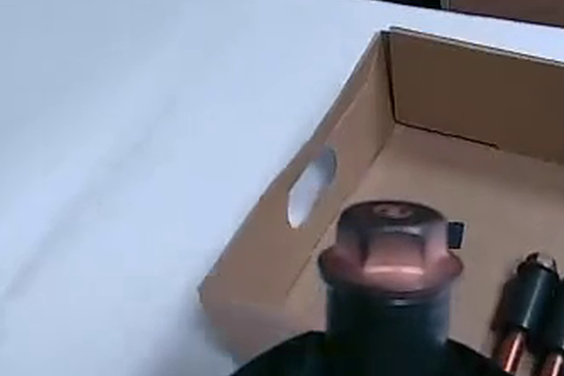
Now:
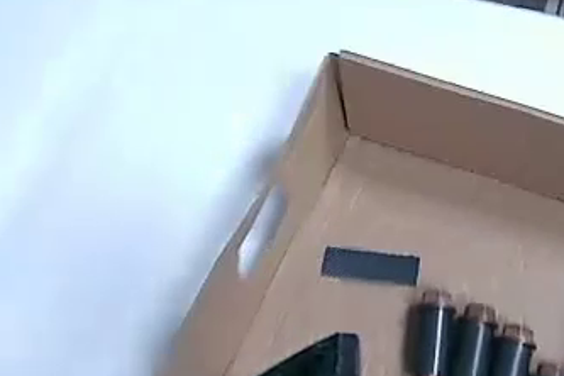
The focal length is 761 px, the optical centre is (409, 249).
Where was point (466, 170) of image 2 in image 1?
[510, 151]
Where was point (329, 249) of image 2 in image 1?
hidden
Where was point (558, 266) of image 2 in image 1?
out of view
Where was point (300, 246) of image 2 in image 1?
hidden
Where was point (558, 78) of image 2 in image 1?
out of view
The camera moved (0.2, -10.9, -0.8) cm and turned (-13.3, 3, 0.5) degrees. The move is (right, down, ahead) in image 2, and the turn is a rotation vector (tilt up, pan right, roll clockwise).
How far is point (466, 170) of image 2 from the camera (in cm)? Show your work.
Same point in image 1: (510, 151)
Lens distortion: small
Without the rotation = (510, 151) rotated by (13.3, -3, -0.5) degrees = (473, -37)
Parallax in y = -37 - 170 = -207 px
Pixels from centre = -37 - 249 = -286 px
Depth = (focal length × move down - pixels from centre × move ahead) / parallax = (761 × (-10.9) - (-286) × (-0.8)) / (-207) = (-8294.9 - 228.8) / (-207) = -8523.7 / (-207) = 41.2 cm
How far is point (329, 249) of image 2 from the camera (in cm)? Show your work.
Same point in image 1: hidden, so can't triangulate
Depth by eye ≈ 39.5 cm
